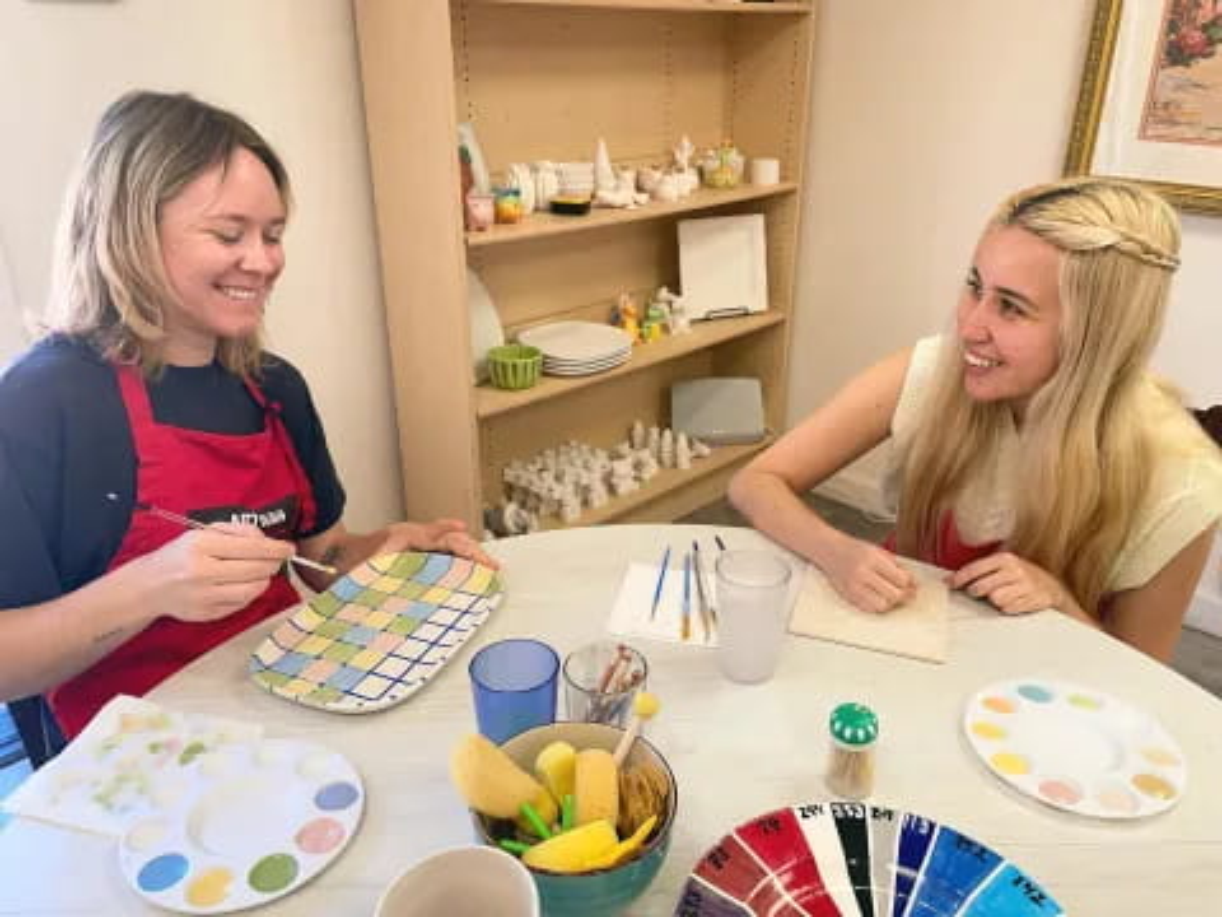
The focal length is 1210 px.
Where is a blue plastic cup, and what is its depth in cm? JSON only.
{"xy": [512, 686], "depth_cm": 116.9}
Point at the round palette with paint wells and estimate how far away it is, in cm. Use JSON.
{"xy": [1075, 747], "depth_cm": 118.2}
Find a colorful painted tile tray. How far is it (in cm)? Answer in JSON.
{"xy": [378, 632], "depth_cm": 134.9}
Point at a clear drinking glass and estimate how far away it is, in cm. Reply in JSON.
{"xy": [752, 612], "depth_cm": 125.8}
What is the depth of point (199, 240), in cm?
142.1
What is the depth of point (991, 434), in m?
1.621
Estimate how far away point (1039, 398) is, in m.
1.519
